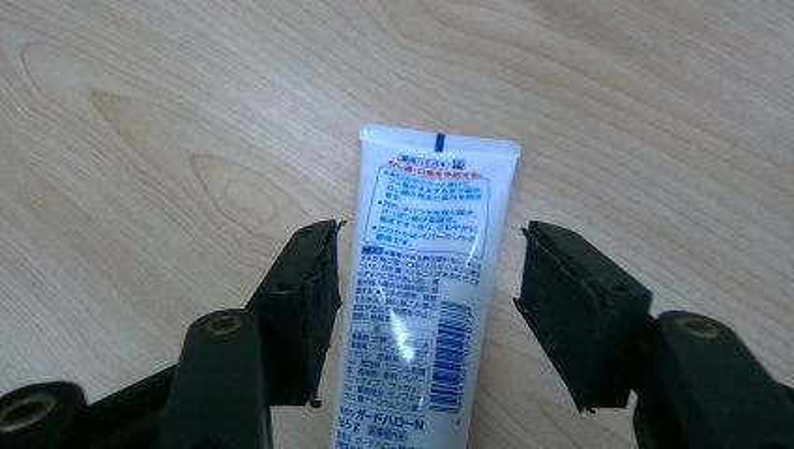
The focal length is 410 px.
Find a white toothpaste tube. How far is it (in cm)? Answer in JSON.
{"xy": [437, 176], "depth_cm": 15.2}
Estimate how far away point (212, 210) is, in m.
0.16
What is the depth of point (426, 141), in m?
0.16
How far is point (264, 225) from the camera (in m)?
0.16
